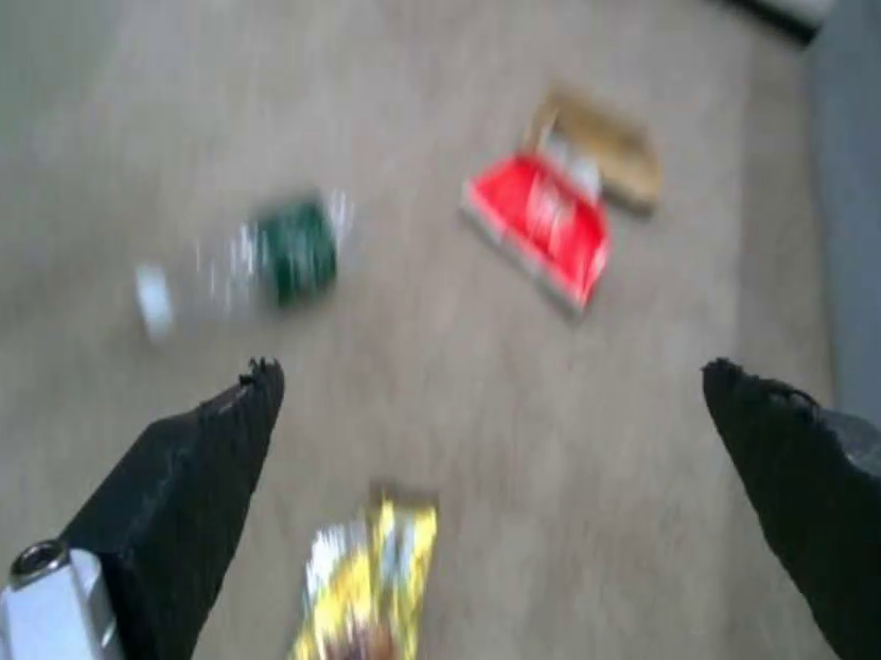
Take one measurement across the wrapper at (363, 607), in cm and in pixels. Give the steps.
Actual size ~ 7.2 cm
Edge pixels: (303, 599), (418, 615)
Size in the image = sqrt((418 - 303)**2 + (615 - 599)**2) = 116 px
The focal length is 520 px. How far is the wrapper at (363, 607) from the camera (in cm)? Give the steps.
Distance = focal length * actual size / size in the image = 520 * 7.2 / 116 = 32.3 cm
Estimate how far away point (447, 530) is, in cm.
37.7
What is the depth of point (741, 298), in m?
0.630
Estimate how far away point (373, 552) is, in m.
0.336
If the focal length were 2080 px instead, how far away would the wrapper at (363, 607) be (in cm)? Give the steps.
Distance = focal length * actual size / size in the image = 2080 * 7.2 / 116 = 129.1 cm
